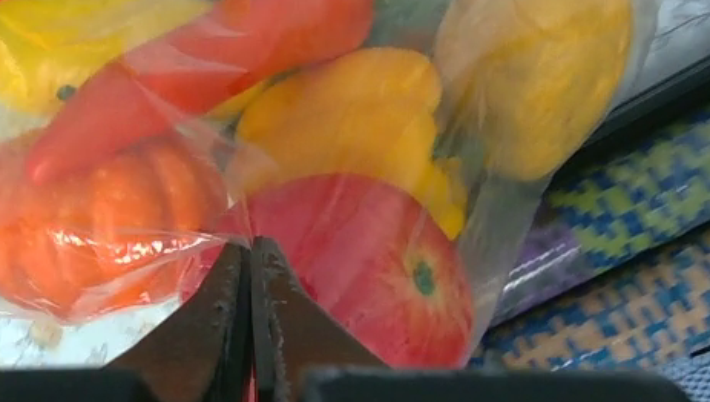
- How far off is pixel [646, 243] from whoever took this picture in cm?
- roughly 27.1cm
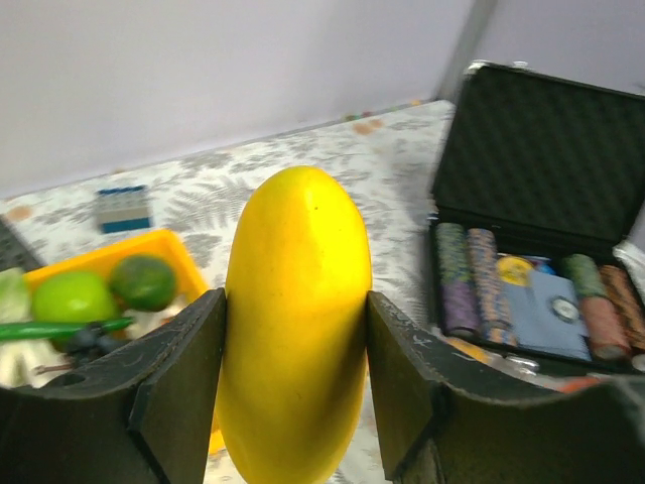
- How far off is pixel [611, 316] from whoever took this picture in cm?
- roughly 55.5cm
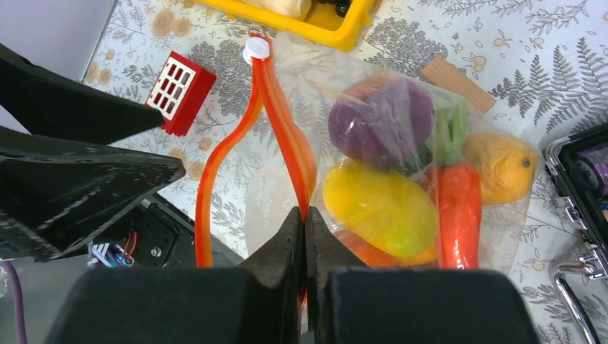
- How far off is pixel [251, 237] from whoever took this picture in cm?
- roughly 39.3cm
